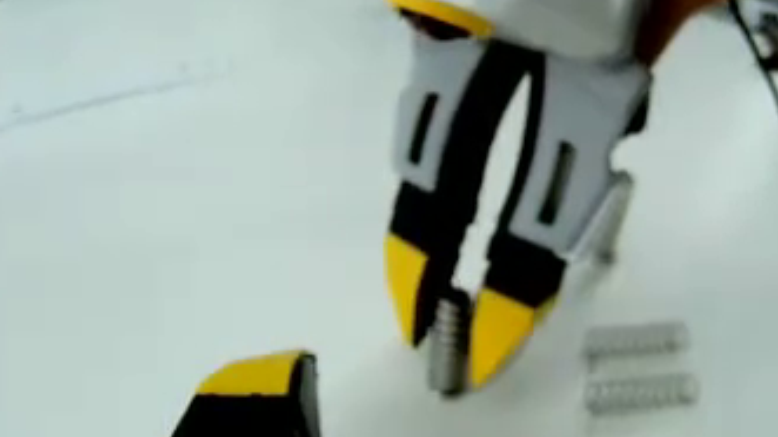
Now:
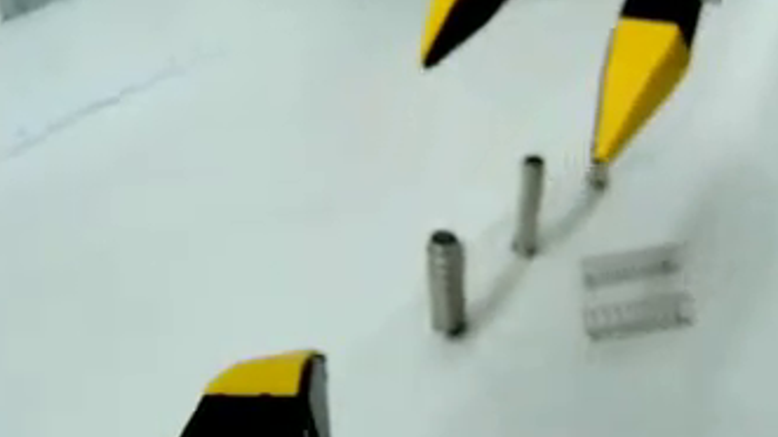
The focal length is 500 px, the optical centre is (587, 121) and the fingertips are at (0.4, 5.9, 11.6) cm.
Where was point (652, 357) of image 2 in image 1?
[654, 432]
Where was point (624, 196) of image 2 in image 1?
[631, 270]
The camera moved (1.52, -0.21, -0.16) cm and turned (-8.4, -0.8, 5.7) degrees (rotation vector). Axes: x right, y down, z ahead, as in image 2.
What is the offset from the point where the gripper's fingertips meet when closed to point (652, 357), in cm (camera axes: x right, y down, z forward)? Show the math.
Same point in image 1: (654, 432)
Lens distortion: too large to triangulate
Estimated depth ≈ 21.1 cm
Right of the camera ≈ 3.0 cm
Down from the camera ≈ 10.9 cm
From the fingertips = (right, down, depth) - fingertips = (3.0, 10.9, 21.1) - (0.4, 5.9, 11.6) = (2.6, 5.0, 9.5) cm
Between the fingers? no
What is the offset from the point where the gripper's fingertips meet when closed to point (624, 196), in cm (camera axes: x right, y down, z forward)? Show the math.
Same point in image 1: (631, 270)
Lens distortion: too large to triangulate
Estimated depth ≈ 31.8 cm
Right of the camera = (x - centre x) · depth / focal length = (624 - 587) · 31.8 / 500 = 2.4 cm
Down from the camera = (y - centre y) · depth / focal length = (196 - 121) · 31.8 / 500 = 4.8 cm
From the fingertips = (right, down, depth) - fingertips = (2.4, 4.8, 31.8) - (0.4, 5.9, 11.6) = (2.0, -1.1, 20.2) cm
Between the fingers? no
